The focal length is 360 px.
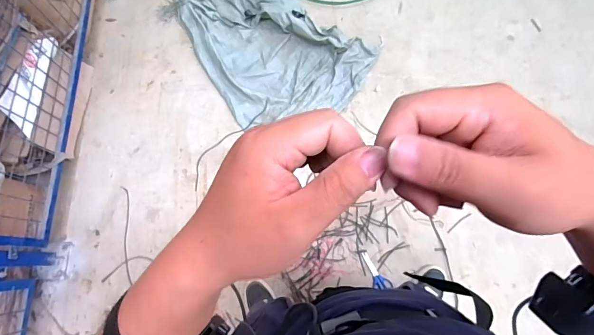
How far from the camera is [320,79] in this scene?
1.50 metres

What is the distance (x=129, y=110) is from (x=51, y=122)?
29.6 centimetres

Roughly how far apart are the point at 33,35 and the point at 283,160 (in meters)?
1.44

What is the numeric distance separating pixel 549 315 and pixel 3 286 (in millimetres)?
1403

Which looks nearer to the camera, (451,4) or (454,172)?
(454,172)

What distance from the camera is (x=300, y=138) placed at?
0.18m

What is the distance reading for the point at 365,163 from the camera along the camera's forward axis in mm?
184

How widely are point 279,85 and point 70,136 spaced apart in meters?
0.88

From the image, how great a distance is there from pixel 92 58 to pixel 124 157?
1.666 feet

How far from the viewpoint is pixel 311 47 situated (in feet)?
5.08

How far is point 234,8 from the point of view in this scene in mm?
1586

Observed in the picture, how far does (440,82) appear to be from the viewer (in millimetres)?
1556

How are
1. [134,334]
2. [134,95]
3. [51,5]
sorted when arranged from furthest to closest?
[134,95] > [51,5] > [134,334]

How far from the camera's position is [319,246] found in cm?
135.6

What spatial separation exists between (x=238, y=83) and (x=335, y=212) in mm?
1404

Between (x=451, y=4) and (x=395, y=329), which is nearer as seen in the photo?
(x=395, y=329)

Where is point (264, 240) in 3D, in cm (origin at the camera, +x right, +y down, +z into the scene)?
(-1.6, 3.6, 17.4)

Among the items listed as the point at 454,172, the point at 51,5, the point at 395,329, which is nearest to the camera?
the point at 454,172

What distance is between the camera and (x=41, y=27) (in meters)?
1.24

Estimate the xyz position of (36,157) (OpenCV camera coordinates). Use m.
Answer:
(-0.967, -0.035, 1.265)

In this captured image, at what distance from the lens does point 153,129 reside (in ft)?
4.78

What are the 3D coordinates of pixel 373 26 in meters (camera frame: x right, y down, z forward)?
(0.327, -0.611, 1.593)

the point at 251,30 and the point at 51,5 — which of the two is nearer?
the point at 51,5
